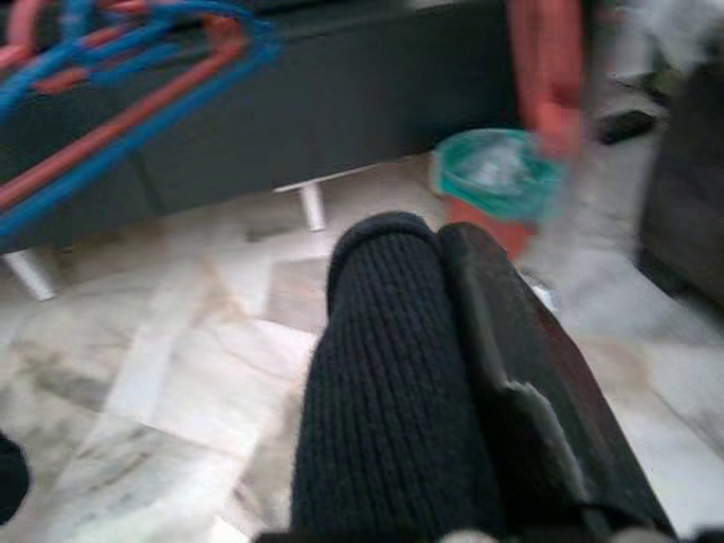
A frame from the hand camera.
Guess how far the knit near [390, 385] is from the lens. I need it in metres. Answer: 0.064
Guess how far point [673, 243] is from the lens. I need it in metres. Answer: 0.975
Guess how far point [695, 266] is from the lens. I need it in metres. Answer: 0.945
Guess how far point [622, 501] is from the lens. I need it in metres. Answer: 0.066
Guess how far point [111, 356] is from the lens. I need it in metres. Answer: 1.077
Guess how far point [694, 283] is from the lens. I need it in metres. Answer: 0.966
